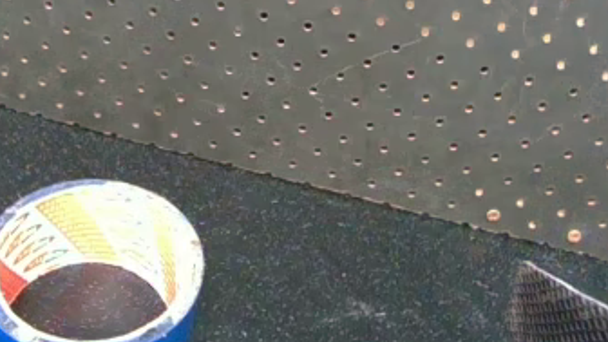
**Question:** left or right: which way does the pegboard at pixel (447, 6) go to reach the tape roll?
**Answer:** left

**Question:** Suppose the gripper extends 8 cm forward. Do the fingertips end up short of the point level with the tape roll? (yes/no)
**Answer:** Yes

**Question:** From the tape roll, is the pegboard at pixel (447, 6) down or up in the frame?
**Answer:** up

